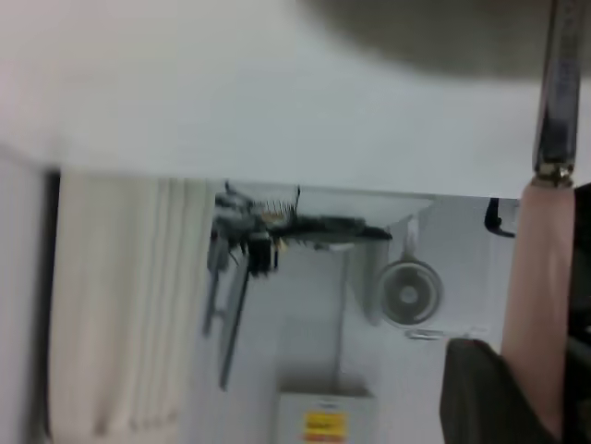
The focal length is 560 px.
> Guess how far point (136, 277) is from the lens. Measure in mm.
around 537 mm
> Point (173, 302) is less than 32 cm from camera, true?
no
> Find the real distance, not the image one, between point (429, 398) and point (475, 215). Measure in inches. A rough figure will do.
around 19 in
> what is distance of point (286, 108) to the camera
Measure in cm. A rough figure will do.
around 34 cm
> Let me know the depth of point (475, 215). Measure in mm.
around 1090 mm
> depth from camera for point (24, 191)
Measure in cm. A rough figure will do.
around 51 cm
